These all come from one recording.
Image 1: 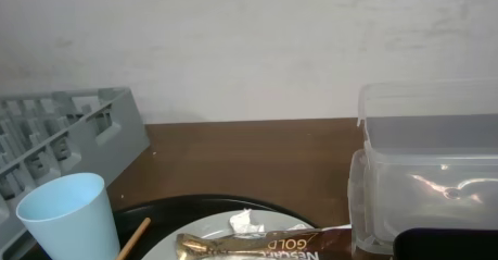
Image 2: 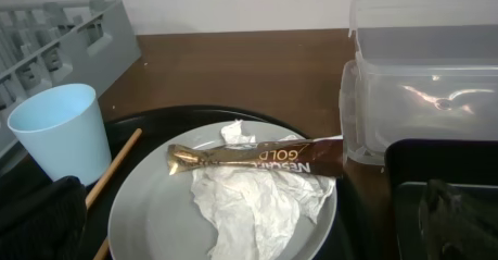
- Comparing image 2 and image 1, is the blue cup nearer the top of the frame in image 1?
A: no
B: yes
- A
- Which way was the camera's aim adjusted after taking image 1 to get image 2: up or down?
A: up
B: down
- B
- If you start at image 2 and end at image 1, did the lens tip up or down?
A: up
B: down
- A
